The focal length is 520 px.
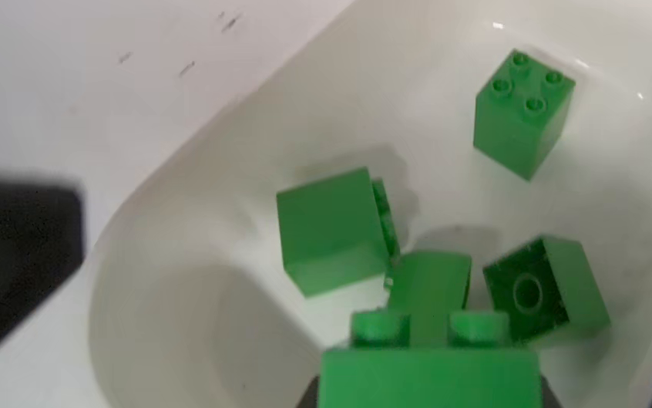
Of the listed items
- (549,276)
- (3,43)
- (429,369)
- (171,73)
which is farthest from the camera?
(3,43)

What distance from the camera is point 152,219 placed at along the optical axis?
20.7 centimetres

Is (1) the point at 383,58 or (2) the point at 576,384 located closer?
(2) the point at 576,384

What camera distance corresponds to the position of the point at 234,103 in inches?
8.17

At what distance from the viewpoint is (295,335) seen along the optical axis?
0.230 metres

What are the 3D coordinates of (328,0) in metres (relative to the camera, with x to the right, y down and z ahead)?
(0.002, -0.117, 0.310)

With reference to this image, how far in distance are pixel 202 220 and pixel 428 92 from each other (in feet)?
0.400

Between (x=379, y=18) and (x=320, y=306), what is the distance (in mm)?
122

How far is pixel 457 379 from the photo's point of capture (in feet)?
0.247

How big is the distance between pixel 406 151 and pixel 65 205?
0.583ft

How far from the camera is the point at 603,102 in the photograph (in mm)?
236

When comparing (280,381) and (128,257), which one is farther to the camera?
(280,381)

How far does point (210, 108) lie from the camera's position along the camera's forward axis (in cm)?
29.2

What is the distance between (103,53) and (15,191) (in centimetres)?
26.4

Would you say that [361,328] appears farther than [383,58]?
No

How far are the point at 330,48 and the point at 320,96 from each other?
0.022 m

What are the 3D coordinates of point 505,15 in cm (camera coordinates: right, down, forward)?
(9.8, -9.6, 26.0)

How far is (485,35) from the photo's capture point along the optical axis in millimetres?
268

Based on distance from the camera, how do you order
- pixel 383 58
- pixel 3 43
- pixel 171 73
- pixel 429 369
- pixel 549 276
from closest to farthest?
1. pixel 429 369
2. pixel 549 276
3. pixel 383 58
4. pixel 171 73
5. pixel 3 43

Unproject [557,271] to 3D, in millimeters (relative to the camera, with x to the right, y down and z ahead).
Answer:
(85, 23, 184)

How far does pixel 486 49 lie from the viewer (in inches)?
10.41

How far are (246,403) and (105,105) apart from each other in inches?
6.77

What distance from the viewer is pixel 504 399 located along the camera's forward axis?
74mm
